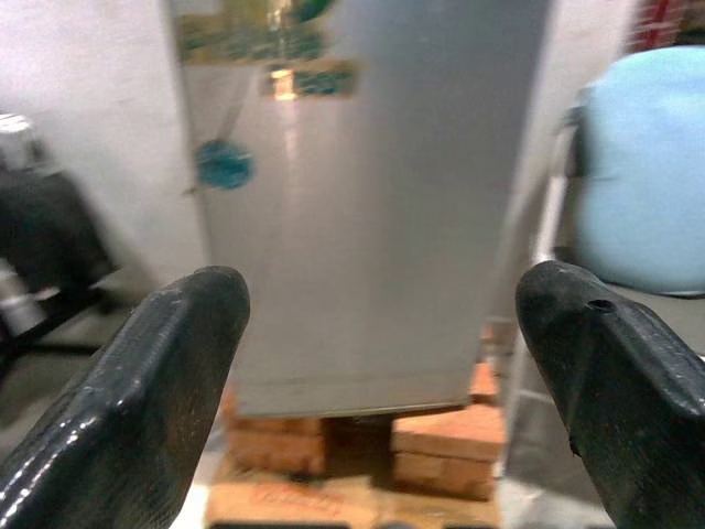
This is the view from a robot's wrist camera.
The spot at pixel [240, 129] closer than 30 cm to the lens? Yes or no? no
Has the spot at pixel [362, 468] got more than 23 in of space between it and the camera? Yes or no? yes
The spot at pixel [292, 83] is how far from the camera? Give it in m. 0.570 m.
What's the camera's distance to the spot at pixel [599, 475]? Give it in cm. Maybe 7.5 cm.
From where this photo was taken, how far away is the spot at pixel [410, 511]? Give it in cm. It's about 89.9 cm away.
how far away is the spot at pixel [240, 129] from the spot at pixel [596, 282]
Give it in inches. ~22.8 in
